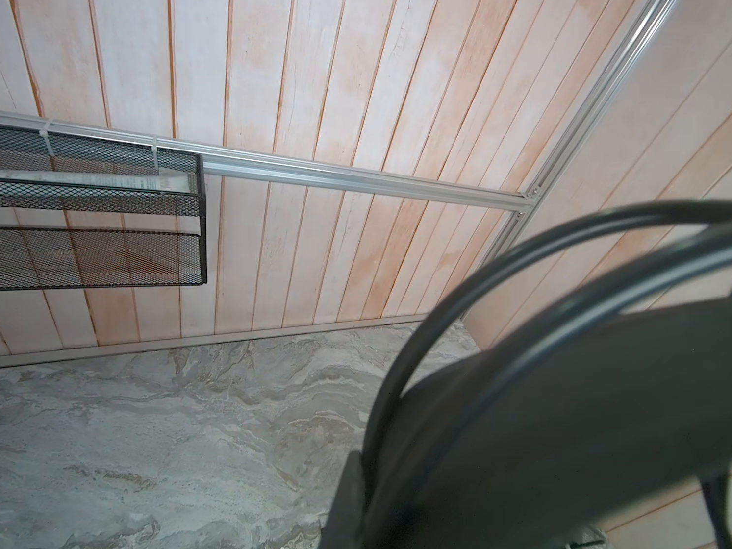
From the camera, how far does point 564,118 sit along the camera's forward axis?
2.370 ft

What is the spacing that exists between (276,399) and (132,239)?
36.0 cm

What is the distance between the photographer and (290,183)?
0.540 meters

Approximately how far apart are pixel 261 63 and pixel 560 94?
1.937 ft

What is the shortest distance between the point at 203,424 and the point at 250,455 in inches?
3.81

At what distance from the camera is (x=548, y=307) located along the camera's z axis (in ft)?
0.175

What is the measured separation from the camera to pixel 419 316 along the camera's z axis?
973 millimetres

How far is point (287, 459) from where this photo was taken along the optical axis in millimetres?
574

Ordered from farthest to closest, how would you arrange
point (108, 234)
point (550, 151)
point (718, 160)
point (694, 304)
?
point (550, 151)
point (718, 160)
point (108, 234)
point (694, 304)

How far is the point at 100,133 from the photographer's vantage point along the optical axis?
0.418 metres

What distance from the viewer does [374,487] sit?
0.076 metres

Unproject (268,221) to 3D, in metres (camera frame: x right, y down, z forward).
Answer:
(-0.181, -0.092, 0.622)

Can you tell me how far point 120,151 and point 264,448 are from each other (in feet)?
1.553

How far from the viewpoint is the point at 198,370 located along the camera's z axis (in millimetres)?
640

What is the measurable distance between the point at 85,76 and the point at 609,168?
90.1 centimetres

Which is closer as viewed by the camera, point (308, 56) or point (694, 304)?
point (694, 304)

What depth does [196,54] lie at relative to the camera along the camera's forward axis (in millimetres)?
435

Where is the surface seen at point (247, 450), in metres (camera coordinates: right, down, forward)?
(-0.202, 0.281, 0.566)

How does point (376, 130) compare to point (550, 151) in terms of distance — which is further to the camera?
point (550, 151)

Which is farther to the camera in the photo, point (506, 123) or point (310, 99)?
point (506, 123)

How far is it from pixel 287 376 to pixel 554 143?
773 mm

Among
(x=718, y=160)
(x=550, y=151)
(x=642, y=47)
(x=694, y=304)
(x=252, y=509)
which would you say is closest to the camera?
(x=694, y=304)

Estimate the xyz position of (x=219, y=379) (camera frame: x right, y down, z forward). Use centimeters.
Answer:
(-28.2, 19.0, 64.0)
